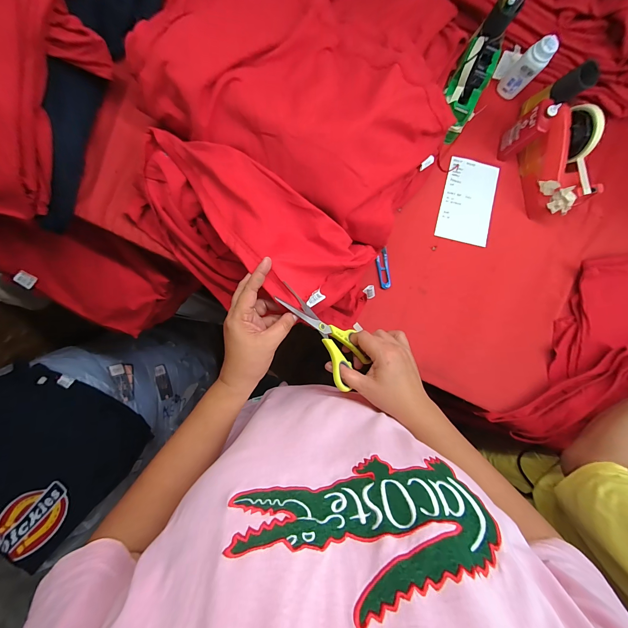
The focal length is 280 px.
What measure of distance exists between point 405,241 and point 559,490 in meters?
0.543

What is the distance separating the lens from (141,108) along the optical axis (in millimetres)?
472

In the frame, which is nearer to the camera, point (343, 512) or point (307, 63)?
point (343, 512)

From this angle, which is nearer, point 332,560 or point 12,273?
point 332,560

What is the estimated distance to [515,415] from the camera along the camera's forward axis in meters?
0.573

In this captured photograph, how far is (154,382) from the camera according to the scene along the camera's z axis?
3.107 feet

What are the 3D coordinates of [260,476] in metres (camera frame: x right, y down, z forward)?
(-0.046, 0.139, 0.235)

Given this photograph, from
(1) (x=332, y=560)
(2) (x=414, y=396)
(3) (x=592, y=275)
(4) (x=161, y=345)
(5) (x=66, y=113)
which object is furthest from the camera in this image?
(4) (x=161, y=345)

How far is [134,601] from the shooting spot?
17.8 centimetres

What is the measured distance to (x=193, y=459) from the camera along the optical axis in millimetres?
323

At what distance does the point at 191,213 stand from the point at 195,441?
15.08 inches

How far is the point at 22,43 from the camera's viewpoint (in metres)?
0.400

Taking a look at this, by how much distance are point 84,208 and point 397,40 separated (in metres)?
0.635

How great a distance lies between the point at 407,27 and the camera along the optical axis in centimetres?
47.9

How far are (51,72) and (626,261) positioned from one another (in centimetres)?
109.2

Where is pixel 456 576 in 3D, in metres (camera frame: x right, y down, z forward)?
(0.089, 0.163, 0.171)

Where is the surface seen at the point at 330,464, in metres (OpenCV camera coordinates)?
(0.015, 0.141, 0.257)

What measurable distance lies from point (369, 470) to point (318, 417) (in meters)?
0.108

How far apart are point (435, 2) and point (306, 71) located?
0.932 ft

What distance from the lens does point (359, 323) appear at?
566 mm

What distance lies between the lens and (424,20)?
0.489 metres

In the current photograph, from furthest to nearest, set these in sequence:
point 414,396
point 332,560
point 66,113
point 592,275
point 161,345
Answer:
point 161,345 → point 592,275 → point 66,113 → point 414,396 → point 332,560

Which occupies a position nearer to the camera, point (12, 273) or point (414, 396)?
point (414, 396)
